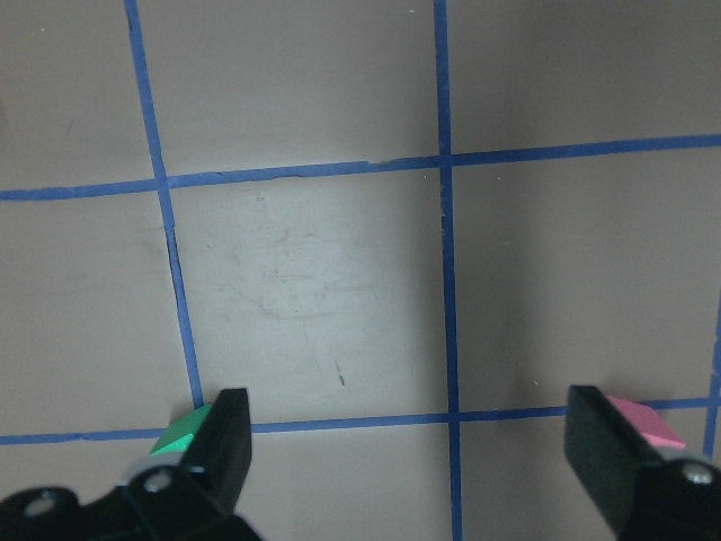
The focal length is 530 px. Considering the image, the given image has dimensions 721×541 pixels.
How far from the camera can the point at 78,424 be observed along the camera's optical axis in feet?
1.679

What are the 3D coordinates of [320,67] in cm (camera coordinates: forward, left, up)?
(42.1, 3.9, 16.1)

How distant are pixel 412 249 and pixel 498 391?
15.8 centimetres

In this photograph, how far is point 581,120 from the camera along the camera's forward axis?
1.397ft

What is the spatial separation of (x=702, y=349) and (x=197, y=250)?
460mm

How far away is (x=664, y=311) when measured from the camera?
0.466m

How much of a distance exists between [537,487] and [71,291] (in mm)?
478

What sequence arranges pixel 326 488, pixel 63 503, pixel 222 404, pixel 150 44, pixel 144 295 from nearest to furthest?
pixel 63 503
pixel 222 404
pixel 150 44
pixel 144 295
pixel 326 488

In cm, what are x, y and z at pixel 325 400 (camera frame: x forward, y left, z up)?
(49.8, 4.2, -12.5)

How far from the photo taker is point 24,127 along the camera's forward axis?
0.440 metres

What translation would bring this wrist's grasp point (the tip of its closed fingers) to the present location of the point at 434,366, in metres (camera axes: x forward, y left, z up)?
(0.327, -0.048, -0.052)

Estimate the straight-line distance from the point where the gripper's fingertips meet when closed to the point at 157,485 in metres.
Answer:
0.080

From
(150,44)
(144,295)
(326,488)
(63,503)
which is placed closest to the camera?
(63,503)

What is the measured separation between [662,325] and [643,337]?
1.9 cm

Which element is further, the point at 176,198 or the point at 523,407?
the point at 523,407

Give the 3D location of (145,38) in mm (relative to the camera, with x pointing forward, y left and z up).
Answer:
(419, 178, 183)

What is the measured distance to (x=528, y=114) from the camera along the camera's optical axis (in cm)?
42.6

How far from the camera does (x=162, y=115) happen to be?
0.434 m

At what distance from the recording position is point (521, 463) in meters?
0.510

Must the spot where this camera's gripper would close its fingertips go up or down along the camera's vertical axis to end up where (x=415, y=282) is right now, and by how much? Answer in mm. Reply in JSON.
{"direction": "up", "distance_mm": 27}

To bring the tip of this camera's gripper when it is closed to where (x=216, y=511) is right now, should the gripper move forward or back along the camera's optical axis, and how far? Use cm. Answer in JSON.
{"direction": "back", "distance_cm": 7.4}

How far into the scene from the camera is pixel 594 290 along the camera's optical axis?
46.3 centimetres

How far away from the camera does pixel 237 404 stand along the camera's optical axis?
13.3 centimetres

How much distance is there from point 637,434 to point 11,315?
53.5 cm

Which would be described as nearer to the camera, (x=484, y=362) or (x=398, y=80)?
(x=398, y=80)

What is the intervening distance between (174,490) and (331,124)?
1.220ft
